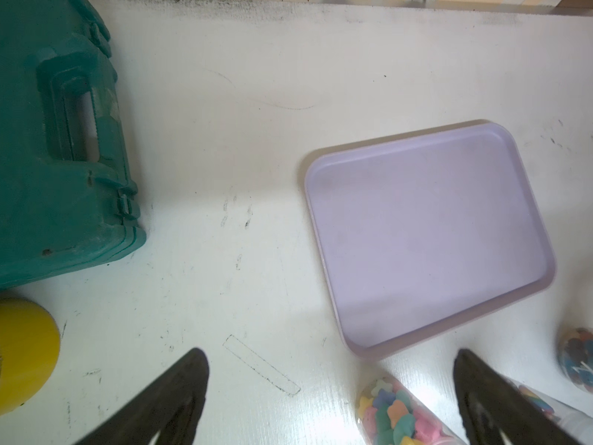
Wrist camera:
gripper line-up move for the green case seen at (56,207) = Left 21.7 centimeters, then up 0.9 centimeters.
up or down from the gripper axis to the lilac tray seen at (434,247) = Down.
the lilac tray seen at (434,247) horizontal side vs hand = Right.
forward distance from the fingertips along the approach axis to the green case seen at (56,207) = 11.7 centimeters.
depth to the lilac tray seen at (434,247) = 31.2 centimeters.
